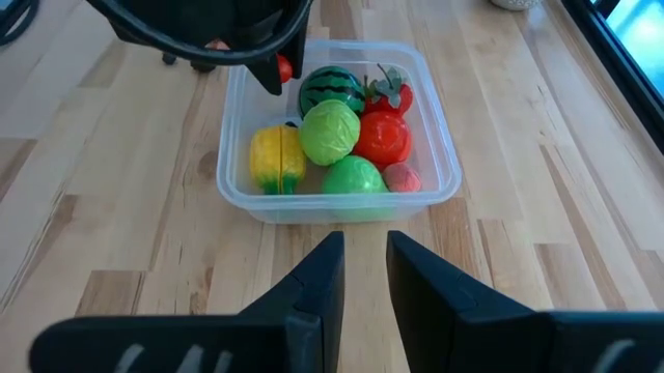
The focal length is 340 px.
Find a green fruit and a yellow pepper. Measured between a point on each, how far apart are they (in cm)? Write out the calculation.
Green fruit: at (330, 123), depth ≈ 25.6 cm
Yellow pepper: at (277, 160), depth ≈ 26.7 cm
Difference across the image ≈ 4.9 cm
Depth difference = 26.7 - 25.6 = 1.1 cm
Straight-line distance = √(difference across the image² + depth difference²) = √(4.9² + 1.1²) = 5.0 cm
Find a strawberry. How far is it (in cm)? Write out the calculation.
Location: (388, 92)
Opposite edges: (365, 89), (410, 90)
Span in pixels = √((410 - 365)² + (90 - 89)²) = 45 px
Actual span ≈ 4.2 cm
Distance from the camera = focal length × actual span / span in pixels = 340 × 4.2 / 45 = 31.7 cm
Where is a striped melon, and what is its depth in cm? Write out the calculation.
Location: (330, 83)
Opposite edges: (300, 91), (363, 90)
Span in pixels = √((363 - 300)² + (91 - 90)²) = 63 px
Actual span ≈ 5.7 cm
Distance from the camera = focal length × actual span / span in pixels = 340 × 5.7 / 63 = 30.8 cm
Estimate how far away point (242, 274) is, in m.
0.259
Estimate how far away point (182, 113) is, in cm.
33.9
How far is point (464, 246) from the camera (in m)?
0.291
